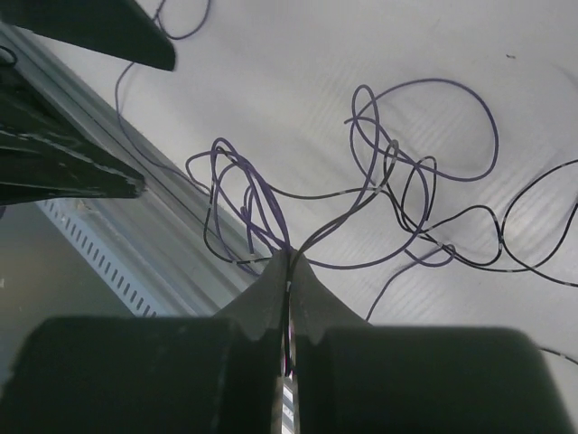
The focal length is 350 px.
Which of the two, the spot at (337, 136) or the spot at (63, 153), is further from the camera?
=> The spot at (337, 136)
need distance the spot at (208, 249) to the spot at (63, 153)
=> 203 mm
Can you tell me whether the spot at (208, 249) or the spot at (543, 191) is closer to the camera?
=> The spot at (543, 191)
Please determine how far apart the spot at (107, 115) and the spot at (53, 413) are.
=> 391 mm
